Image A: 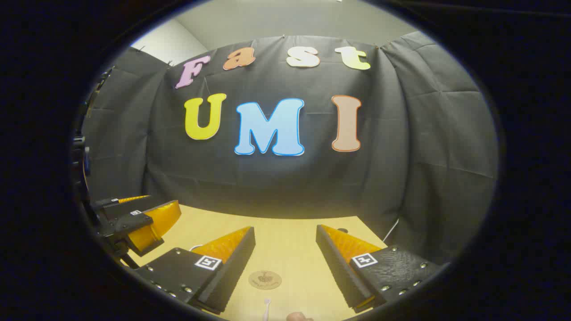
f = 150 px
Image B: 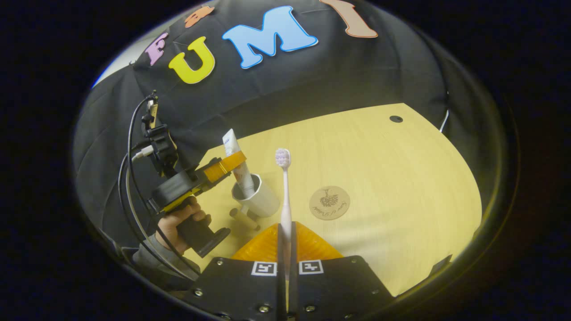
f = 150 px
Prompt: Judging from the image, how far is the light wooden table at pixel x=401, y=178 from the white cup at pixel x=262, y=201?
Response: 34.8 cm.

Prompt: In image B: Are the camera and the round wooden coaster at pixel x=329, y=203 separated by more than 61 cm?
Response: No.

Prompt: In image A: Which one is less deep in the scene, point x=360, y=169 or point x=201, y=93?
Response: Point x=360, y=169.

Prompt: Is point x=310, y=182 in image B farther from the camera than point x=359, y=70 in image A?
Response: No.

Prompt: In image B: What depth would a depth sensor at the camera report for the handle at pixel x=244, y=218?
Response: 25.8 cm.

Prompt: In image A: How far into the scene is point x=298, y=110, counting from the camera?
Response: 63.6 cm.

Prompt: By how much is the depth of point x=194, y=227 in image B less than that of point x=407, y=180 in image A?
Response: 40.0 cm.

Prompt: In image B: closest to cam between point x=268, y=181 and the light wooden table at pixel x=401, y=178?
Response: The light wooden table at pixel x=401, y=178.

